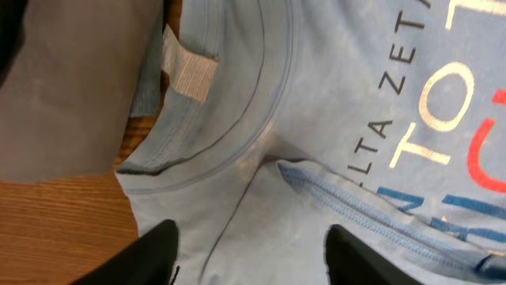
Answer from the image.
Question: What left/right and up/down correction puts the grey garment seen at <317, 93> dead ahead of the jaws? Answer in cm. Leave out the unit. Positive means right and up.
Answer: 4.0, 3.0

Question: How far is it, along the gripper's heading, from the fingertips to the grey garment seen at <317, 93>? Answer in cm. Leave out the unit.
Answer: 8.5

